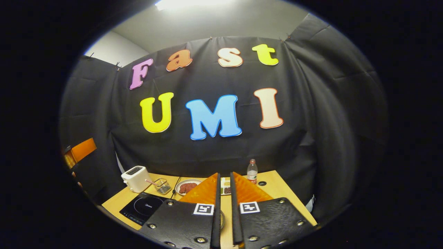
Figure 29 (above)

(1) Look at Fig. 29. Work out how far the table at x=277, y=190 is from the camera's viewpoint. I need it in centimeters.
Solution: 47.9
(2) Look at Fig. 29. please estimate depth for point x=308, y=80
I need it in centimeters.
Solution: 60.5
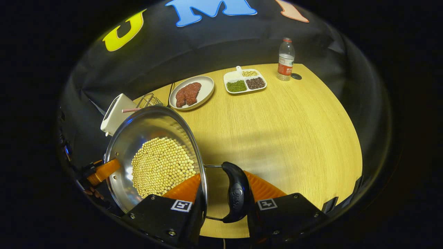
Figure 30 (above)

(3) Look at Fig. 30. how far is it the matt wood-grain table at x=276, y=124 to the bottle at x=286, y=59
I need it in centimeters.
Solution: 27.3
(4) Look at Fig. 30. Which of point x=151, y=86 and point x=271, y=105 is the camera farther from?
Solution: point x=151, y=86
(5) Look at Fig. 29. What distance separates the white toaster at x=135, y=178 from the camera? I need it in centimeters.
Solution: 46.5
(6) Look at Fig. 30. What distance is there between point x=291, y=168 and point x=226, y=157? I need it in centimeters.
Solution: 17.0
